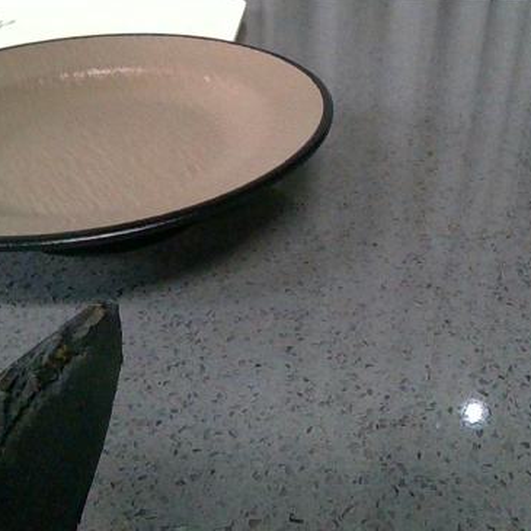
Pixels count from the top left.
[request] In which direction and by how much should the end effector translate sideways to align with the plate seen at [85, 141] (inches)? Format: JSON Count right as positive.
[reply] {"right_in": -4.8}
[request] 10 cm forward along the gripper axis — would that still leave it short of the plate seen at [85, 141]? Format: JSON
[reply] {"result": true}
